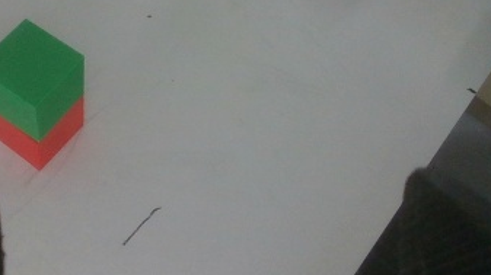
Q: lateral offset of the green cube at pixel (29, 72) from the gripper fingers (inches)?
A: left by 4
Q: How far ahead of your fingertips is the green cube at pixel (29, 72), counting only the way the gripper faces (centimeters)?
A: 29
